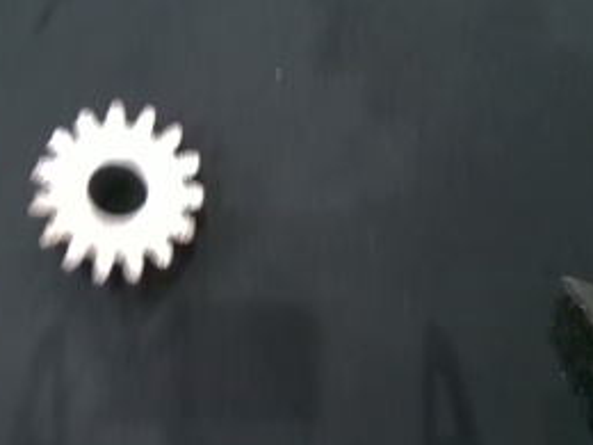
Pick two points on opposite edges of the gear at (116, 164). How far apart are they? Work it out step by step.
True size ≈ 3.9 cm
Opposite edges: (116, 101), (116, 263)
Size in the image = 263 − 101 = 162 px
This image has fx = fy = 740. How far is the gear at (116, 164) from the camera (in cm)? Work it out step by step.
Depth = focal length × true size ÷ size in the image = 740 × 3.9 ÷ 162 = 17.8 cm
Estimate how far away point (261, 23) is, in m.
0.203
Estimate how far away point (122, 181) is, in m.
0.188
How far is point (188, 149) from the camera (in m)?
0.204
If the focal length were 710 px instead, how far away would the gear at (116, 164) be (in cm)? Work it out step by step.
Depth = focal length × true size ÷ size in the image = 710 × 3.9 ÷ 162 = 17.1 cm
